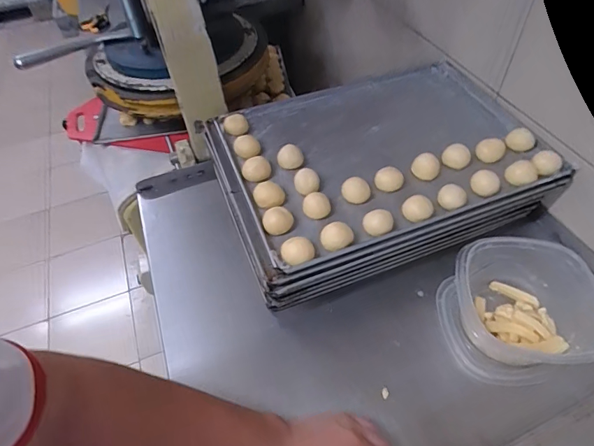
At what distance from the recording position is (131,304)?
1.582 m

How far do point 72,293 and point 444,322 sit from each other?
185.7cm

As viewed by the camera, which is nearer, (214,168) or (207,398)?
(207,398)

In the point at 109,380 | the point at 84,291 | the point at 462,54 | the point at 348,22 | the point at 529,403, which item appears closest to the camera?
the point at 109,380

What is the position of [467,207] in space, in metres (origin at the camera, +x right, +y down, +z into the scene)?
(0.223, -0.020, 0.526)

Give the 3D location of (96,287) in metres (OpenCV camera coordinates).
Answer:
(-0.943, 0.303, 1.880)

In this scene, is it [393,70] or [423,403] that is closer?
[423,403]

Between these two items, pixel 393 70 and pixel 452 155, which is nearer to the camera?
pixel 452 155

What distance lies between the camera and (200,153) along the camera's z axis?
78.4cm

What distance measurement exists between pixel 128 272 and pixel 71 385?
1.354 metres

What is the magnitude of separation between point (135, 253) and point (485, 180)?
137.9 centimetres

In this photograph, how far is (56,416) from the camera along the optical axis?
32.7cm

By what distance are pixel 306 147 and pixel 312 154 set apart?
20mm

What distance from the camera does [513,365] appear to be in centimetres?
50.4

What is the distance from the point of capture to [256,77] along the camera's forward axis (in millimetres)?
888

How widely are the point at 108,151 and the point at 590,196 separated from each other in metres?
0.935

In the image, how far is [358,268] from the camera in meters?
0.542

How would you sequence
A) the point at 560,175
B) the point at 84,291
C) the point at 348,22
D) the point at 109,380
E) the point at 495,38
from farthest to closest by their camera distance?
the point at 84,291 > the point at 348,22 > the point at 495,38 > the point at 560,175 > the point at 109,380

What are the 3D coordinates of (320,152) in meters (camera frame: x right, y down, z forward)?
(0.037, -0.112, 0.630)

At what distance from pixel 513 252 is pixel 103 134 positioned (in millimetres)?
932

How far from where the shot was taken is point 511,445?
435 millimetres

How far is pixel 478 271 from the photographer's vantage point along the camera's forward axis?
54.8 cm

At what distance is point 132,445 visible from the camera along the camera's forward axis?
361mm
